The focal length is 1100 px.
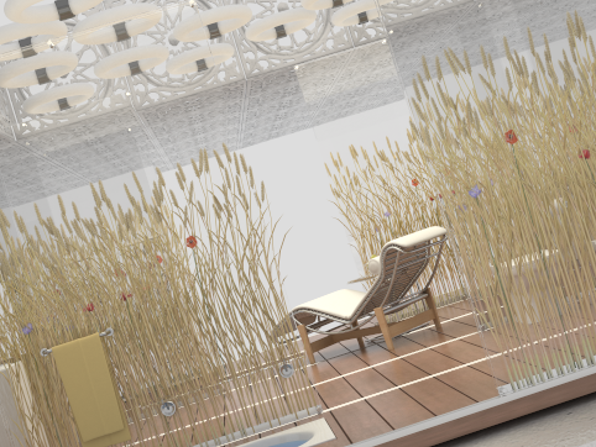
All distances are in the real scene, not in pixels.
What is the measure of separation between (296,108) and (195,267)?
9200 mm

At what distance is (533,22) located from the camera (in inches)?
214

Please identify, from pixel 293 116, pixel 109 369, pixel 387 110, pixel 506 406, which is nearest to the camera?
pixel 506 406

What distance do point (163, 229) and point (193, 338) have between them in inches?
26.6

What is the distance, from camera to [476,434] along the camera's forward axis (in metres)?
5.52

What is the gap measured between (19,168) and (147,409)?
1.61 meters

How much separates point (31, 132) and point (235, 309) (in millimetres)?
1596

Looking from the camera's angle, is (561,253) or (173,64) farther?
(173,64)

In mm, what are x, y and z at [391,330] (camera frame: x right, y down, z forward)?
(725, 830, 8507)

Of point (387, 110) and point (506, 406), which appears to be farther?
point (387, 110)

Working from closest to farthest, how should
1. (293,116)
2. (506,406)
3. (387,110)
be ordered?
(506,406), (387,110), (293,116)

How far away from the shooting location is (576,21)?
17.9 ft

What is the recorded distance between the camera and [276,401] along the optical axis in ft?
21.4

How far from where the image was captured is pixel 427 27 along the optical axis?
17.7 feet

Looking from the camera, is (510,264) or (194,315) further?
(194,315)

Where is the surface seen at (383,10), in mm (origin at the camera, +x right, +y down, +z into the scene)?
(424, -1050, 5386)

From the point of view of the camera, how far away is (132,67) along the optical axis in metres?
6.55

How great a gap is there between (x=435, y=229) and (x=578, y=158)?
10.3ft

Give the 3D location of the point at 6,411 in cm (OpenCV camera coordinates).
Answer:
(-170, 110, 644)

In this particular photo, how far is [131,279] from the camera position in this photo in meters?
6.50

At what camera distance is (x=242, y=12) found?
9402 mm

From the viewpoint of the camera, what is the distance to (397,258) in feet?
27.0

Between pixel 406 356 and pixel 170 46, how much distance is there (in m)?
2.85
